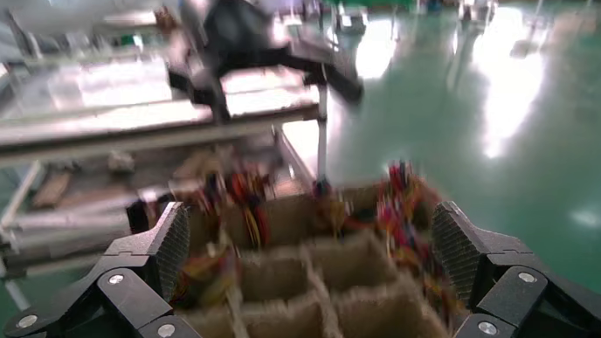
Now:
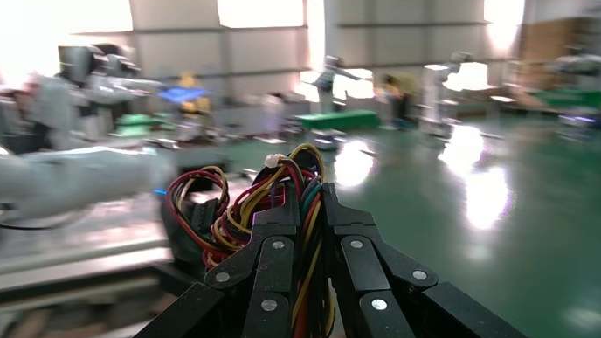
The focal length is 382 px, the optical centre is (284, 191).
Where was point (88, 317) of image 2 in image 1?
[108, 181]
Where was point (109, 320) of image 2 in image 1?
[129, 183]
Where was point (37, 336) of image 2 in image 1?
[62, 195]
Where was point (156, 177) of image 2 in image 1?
out of view
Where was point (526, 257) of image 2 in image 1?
[549, 152]
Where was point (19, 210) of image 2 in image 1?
[24, 22]
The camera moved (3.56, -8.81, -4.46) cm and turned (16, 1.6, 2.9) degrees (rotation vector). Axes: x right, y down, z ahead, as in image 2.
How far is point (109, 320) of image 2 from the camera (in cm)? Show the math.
Same point in image 1: (129, 183)
Lens distortion: small
Without the rotation = (129, 183) rotated by (-16, -1.6, -2.9) degrees = (113, 301)
Disparity in y = 301 - 320 = -19 px
Pixels from centre = 301 - 191 = 110 px
Depth = (focal length × move down - pixels from centre × move ahead) / disparity = (382 × (-8.81) - 110 × (-4.46)) / (-19) = (-3365.42 - (-490.6)) / (-19) = -2874.82 / (-19) = 151.3 cm
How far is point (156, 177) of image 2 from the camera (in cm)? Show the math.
Same point in image 1: out of view, so can't triangulate
Depth ≈ 65.6 cm
